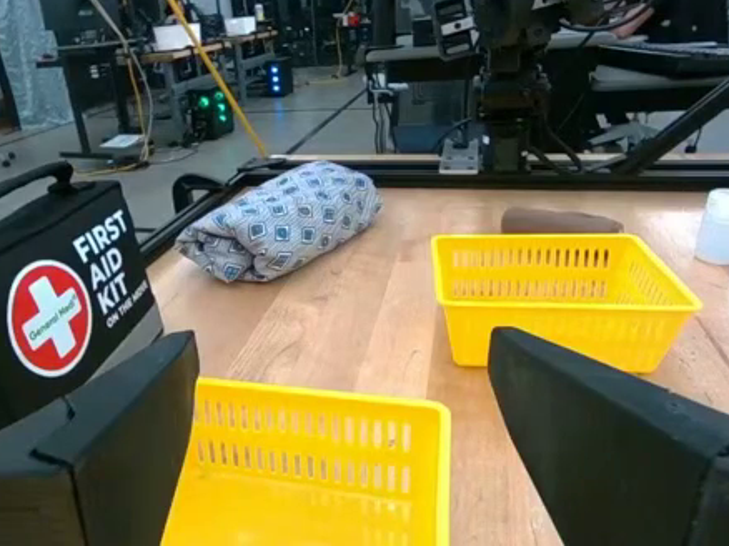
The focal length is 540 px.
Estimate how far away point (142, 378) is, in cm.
8.1
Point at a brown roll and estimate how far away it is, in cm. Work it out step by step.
Location: (521, 220)
Edge pixels: (501, 220), (614, 220)
Apparent span = 614 - 501 = 113 px
Real span: about 11.1 cm
Depth = focal length * real span / apparent span = 540 * 11.1 / 113 = 53.0 cm
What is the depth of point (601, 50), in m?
1.10
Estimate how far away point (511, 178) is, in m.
0.69
